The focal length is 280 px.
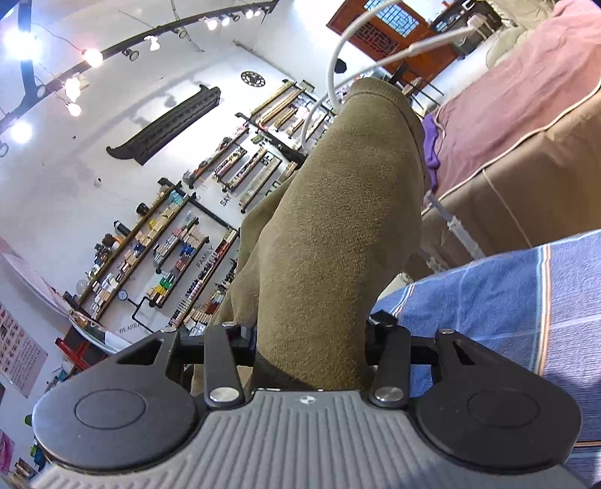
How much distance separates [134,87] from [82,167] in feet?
4.844

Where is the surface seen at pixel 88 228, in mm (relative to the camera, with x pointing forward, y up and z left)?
(2077, 175, 2087)

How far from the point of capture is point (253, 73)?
421.0 cm

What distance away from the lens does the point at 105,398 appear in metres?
0.046

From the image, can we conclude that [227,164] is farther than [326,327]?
Yes

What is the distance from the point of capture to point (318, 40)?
12.804 ft

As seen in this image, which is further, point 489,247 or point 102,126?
point 102,126

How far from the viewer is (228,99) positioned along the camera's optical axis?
3.673 meters

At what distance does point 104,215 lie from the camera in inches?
87.22

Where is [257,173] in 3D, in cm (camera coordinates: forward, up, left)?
(346.0, 93.1, 62.9)

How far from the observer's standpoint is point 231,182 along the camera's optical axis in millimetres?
3190

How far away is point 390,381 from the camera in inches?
2.47

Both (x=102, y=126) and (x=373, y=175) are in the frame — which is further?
(x=102, y=126)

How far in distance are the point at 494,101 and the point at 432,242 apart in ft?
1.675

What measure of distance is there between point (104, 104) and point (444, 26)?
478.8 cm

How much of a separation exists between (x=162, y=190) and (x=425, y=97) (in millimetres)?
3403

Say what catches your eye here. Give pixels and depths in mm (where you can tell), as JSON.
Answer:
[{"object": "blue checked cloth", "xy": [526, 301], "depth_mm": 292}, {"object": "pink blanket", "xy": [526, 82]}, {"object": "brown sofa", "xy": [526, 180], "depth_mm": 517}]

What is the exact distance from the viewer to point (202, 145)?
315.0 centimetres
